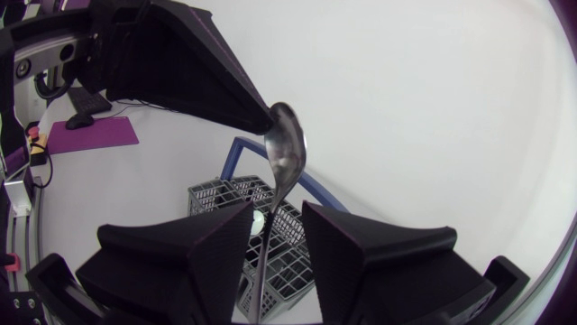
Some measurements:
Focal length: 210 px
The spot at 432,162 from the metal spoon at 284,154, distance? Answer in centimetres.
Just about 67.4 centimeters.
What's the range from the camera to the basket at 216,195? Answer in centimetres.
Roughly 30.0 centimeters from the viewpoint.
Compare the spot at 288,132 with the spot at 438,80: which one is closer to the camera?
Going with the spot at 288,132.
